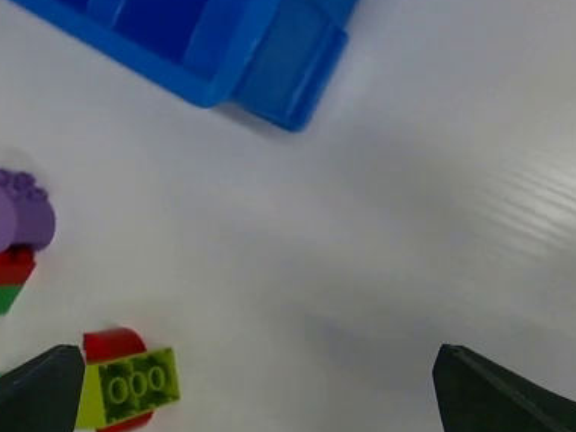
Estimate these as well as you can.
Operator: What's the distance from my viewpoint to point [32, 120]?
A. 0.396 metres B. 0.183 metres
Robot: A. 0.396 metres
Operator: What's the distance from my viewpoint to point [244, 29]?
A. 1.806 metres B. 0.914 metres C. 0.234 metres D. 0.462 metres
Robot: C. 0.234 metres
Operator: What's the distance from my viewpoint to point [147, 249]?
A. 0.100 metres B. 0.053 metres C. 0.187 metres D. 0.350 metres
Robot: D. 0.350 metres
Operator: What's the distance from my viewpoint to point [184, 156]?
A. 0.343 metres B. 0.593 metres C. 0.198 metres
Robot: A. 0.343 metres
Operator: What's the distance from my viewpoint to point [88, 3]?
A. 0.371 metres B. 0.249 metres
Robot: A. 0.371 metres
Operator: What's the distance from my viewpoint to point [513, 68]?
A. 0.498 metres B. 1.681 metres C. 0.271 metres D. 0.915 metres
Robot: C. 0.271 metres
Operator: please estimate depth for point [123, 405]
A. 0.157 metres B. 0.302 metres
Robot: B. 0.302 metres
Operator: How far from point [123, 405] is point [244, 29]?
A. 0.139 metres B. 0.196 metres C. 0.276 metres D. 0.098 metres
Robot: B. 0.196 metres
